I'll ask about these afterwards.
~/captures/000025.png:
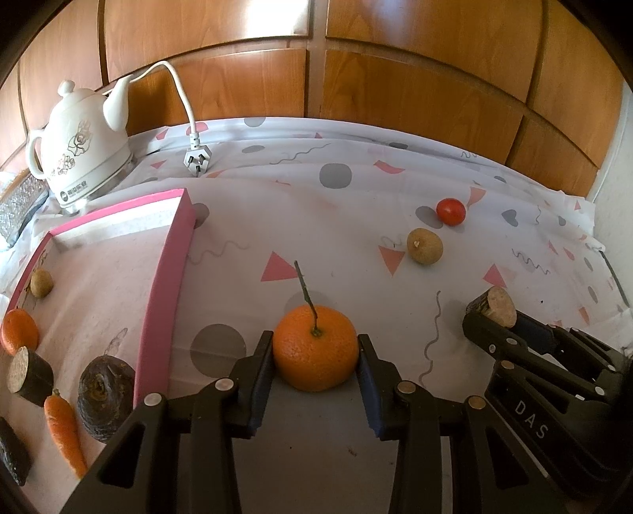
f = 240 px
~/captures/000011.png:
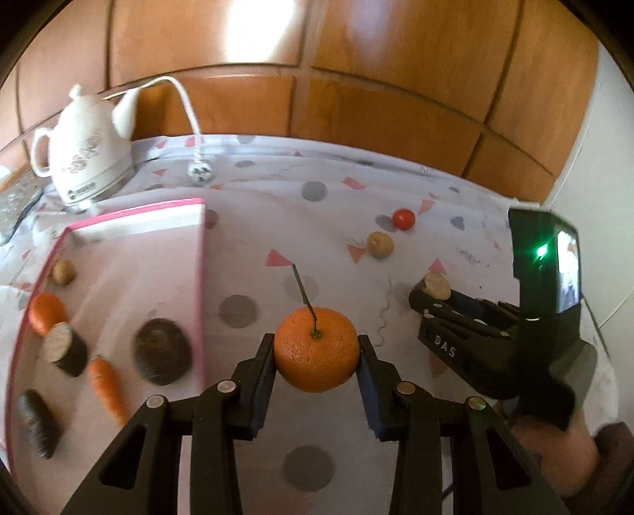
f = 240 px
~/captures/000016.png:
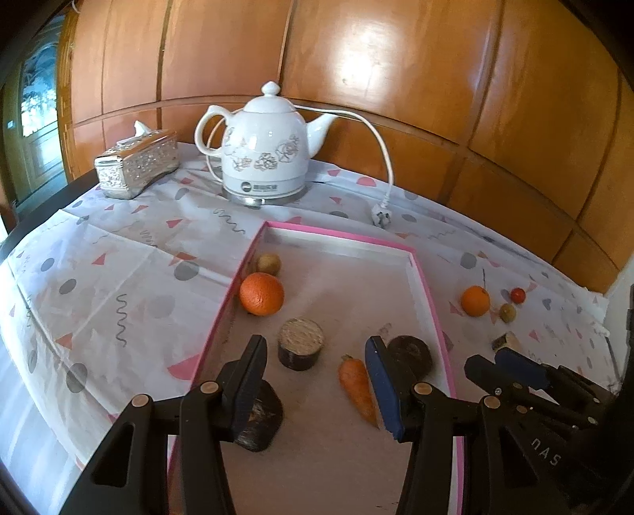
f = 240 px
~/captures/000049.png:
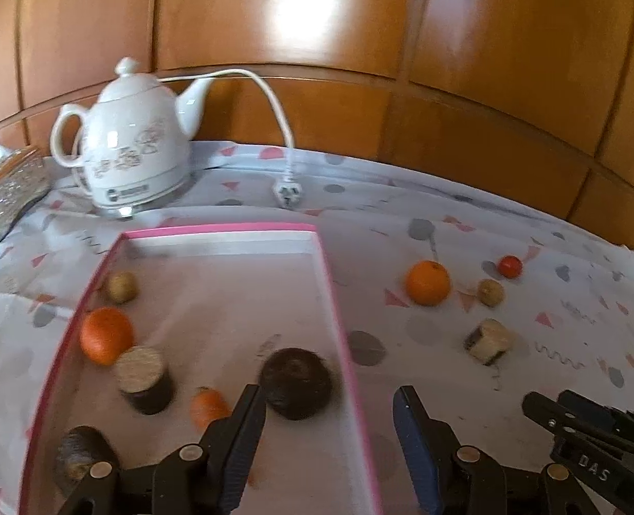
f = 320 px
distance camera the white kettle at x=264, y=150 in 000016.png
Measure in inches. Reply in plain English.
That's 12.2 inches.
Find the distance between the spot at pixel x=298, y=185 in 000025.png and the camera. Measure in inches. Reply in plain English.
Maybe 8.3 inches.
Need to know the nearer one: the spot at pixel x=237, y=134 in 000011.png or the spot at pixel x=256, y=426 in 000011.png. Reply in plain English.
The spot at pixel x=256, y=426 in 000011.png is in front.
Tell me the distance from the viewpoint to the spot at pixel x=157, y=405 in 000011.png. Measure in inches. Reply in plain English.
Roughly 2.4 inches.
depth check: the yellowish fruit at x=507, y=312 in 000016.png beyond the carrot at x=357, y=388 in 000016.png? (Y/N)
Y.
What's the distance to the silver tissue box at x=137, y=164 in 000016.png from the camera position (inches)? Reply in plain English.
13.2 inches or so.
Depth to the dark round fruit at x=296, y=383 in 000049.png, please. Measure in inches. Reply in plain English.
Around 6.3 inches.
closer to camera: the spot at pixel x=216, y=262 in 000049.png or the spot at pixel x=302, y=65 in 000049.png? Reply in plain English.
The spot at pixel x=216, y=262 in 000049.png, by the look of it.
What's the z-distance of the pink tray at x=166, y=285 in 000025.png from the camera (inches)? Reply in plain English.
It's roughly 4.4 inches from the lens.
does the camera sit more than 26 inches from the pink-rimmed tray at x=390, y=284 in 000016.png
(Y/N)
N.
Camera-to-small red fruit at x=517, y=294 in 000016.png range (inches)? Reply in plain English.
I'd estimate 11.9 inches.
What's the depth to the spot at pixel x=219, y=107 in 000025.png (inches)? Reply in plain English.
I'd estimate 11.5 inches.
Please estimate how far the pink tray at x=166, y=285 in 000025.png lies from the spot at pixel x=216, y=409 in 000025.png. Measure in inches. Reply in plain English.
The distance is about 3.1 inches.
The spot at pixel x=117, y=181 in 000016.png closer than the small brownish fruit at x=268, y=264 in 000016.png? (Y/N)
N.
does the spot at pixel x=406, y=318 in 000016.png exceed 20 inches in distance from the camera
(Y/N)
N.
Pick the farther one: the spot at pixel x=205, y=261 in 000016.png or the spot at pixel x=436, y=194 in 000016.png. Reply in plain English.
The spot at pixel x=436, y=194 in 000016.png, I'd say.
